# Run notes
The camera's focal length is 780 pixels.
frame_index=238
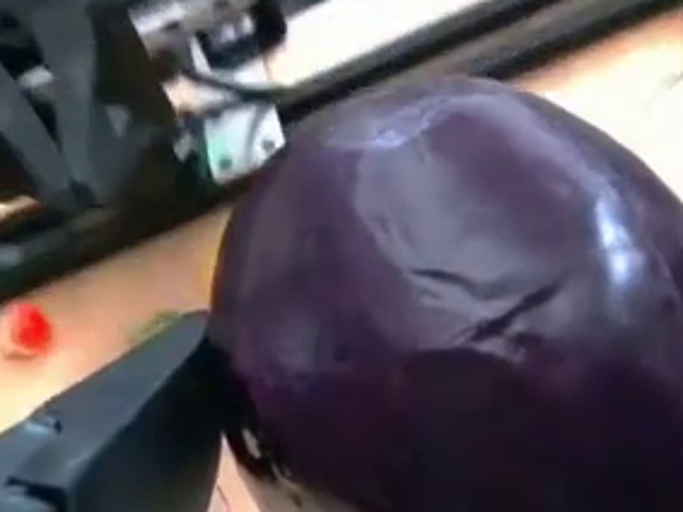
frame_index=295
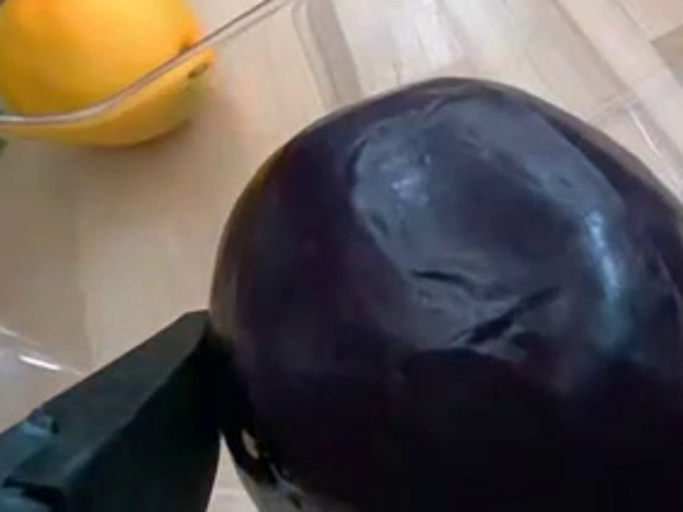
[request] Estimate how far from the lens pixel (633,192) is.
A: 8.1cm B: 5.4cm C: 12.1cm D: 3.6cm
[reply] A: 8.1cm
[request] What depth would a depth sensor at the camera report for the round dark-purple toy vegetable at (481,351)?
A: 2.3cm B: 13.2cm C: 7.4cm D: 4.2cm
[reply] C: 7.4cm
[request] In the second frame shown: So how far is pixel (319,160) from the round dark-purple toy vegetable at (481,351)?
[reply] 2.9cm.
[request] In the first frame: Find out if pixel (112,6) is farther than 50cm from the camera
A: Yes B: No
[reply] B: No
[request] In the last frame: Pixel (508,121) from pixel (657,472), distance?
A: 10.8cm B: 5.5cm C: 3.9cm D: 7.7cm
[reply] C: 3.9cm
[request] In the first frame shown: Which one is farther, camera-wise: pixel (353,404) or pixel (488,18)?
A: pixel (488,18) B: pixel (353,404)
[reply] A: pixel (488,18)
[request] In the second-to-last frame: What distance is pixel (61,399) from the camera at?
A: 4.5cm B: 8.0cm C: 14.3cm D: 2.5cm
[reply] B: 8.0cm
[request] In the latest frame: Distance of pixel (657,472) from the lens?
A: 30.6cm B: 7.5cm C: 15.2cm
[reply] B: 7.5cm
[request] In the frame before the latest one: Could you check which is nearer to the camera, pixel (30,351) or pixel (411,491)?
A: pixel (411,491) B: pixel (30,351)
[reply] A: pixel (411,491)
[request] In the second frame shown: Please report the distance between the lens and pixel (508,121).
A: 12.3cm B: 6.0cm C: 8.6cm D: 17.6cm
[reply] C: 8.6cm
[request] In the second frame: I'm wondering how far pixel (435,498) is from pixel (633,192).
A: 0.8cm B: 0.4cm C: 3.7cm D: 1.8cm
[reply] C: 3.7cm
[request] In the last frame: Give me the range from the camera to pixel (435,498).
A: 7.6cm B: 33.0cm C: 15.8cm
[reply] A: 7.6cm
